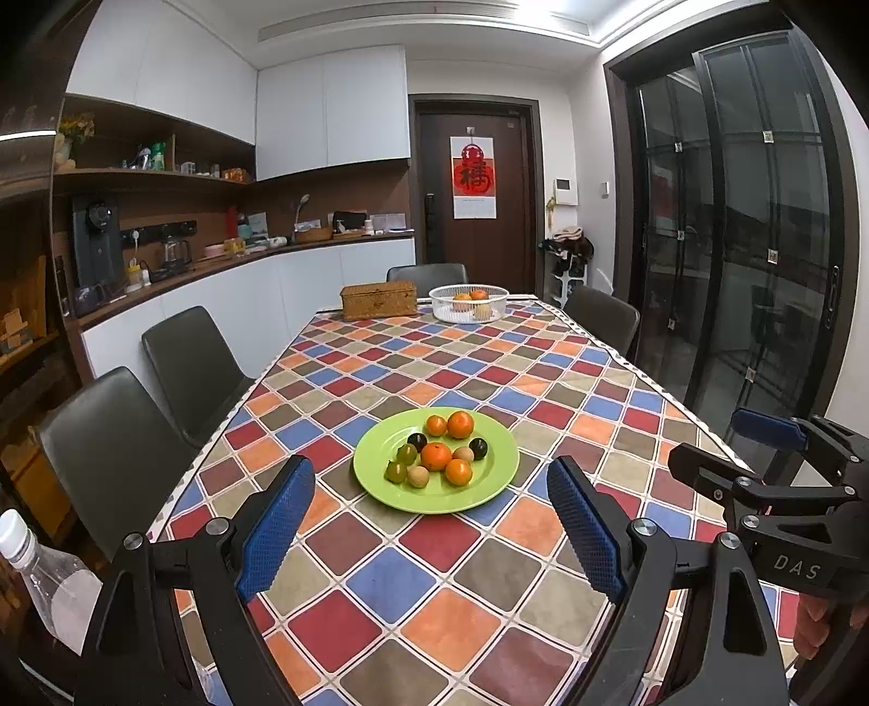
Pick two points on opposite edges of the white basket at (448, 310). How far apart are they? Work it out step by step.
Actual size ≈ 23.2 cm
Edges: (432, 303), (506, 303)
Size in the image = 506 - 432 = 74 px
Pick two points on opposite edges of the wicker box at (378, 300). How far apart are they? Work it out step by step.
Actual size ≈ 24.9 cm
Edges: (342, 304), (416, 297)
Size in the image = √((416 - 342)² + (304 - 297)²) = 74 px
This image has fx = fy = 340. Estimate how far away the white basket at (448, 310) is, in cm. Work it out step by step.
Depth = focal length × actual size / size in the image = 340 × 23.2 / 74 = 106.6 cm
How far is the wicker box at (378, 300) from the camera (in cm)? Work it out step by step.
Depth = focal length × actual size / size in the image = 340 × 24.9 / 74 = 114.4 cm
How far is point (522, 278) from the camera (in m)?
2.60
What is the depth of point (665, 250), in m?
1.48
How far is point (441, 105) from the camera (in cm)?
190.8
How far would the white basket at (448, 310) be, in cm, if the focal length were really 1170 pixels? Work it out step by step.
Depth = focal length × actual size / size in the image = 1170 × 23.2 / 74 = 366.8 cm
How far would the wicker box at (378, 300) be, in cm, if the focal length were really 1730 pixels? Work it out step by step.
Depth = focal length × actual size / size in the image = 1730 × 24.9 / 74 = 582.1 cm
